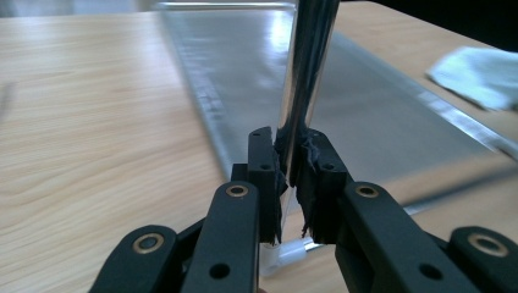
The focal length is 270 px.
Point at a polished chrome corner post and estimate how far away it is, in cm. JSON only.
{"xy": [315, 14], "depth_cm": 6.8}
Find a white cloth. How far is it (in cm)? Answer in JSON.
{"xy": [475, 71], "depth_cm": 36.2}
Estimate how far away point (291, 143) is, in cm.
9.2
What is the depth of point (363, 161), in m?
0.219
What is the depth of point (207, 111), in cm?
24.9
